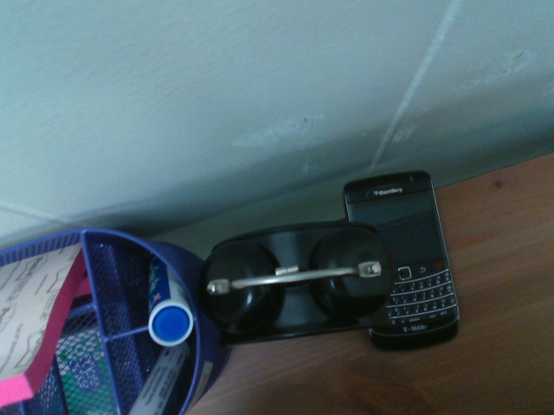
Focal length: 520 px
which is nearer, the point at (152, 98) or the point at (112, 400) point at (152, 98)
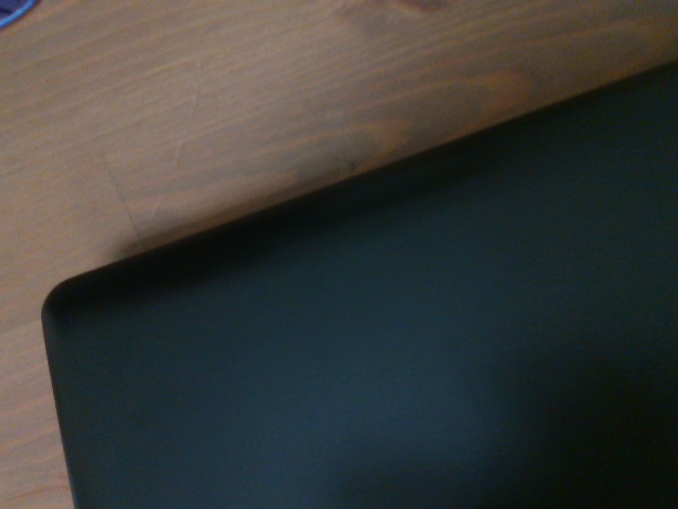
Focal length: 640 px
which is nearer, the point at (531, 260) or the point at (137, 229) point at (531, 260)
